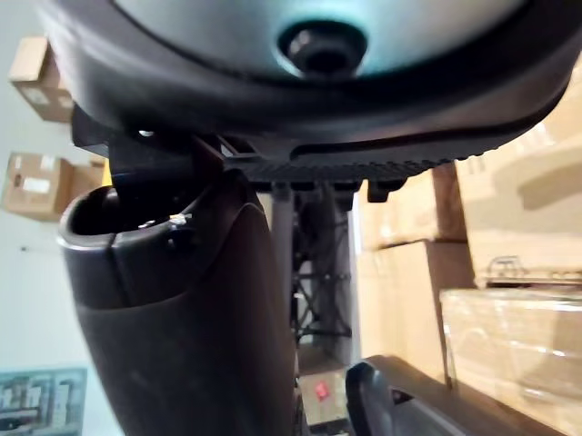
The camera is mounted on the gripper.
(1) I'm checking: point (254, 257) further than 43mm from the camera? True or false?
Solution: true
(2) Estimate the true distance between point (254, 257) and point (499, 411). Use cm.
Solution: Looks like 22.6cm.
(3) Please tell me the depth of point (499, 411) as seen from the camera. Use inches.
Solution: 7.3in from the camera.
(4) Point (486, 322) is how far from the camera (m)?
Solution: It's roughly 0.199m from the lens.
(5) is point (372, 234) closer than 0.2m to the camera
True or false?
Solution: false
